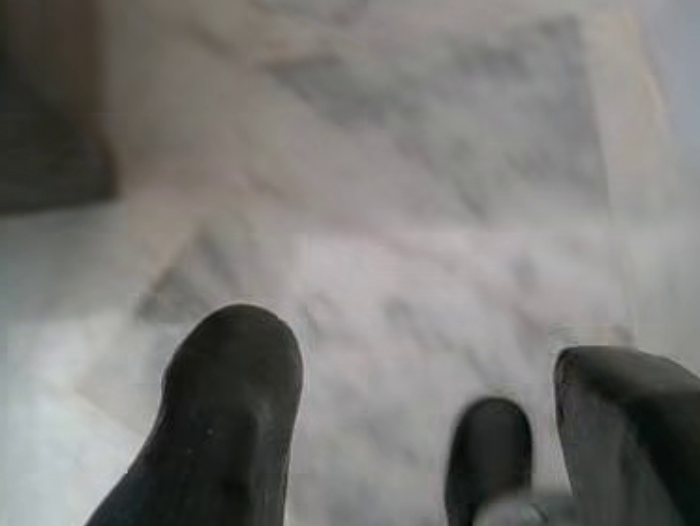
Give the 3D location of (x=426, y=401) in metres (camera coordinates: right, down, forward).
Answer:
(0.066, 0.119, 0.644)

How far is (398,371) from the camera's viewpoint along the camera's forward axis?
2.129ft

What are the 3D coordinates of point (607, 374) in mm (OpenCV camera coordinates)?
(29, 13, 84)

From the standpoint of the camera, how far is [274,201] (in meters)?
0.682

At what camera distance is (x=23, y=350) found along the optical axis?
2.226ft

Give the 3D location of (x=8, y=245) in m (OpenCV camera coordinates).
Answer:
(-0.313, -0.016, 0.706)

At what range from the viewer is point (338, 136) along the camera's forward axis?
0.686 meters

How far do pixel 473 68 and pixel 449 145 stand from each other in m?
0.073

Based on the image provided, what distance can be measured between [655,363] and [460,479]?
1.812 ft

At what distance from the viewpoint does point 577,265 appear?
652 mm

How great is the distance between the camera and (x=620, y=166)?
0.663 m

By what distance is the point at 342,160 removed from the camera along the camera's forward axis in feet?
2.235

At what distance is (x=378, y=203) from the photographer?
672mm

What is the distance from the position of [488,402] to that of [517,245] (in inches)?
5.46

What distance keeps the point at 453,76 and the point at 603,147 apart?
14.6cm

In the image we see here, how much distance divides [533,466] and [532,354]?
9.5 centimetres

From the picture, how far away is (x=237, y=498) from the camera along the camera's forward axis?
0.063m
